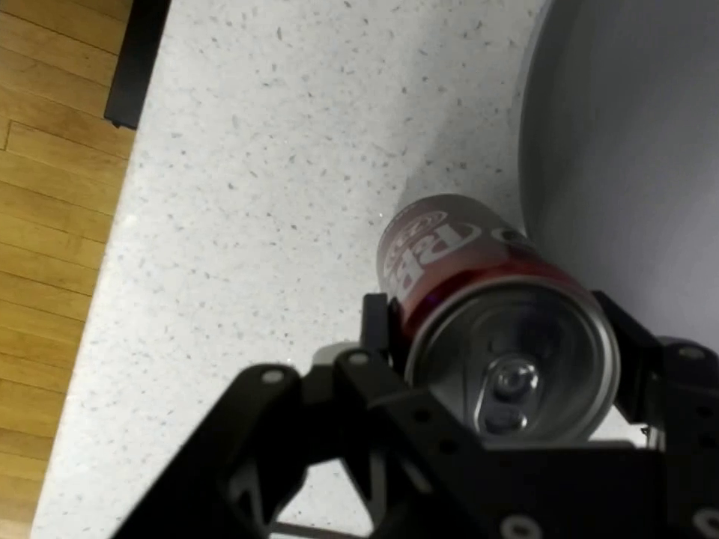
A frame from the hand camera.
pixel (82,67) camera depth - 99 centimetres
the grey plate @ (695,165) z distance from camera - 25 centimetres
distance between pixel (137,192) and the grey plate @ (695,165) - 25 centimetres
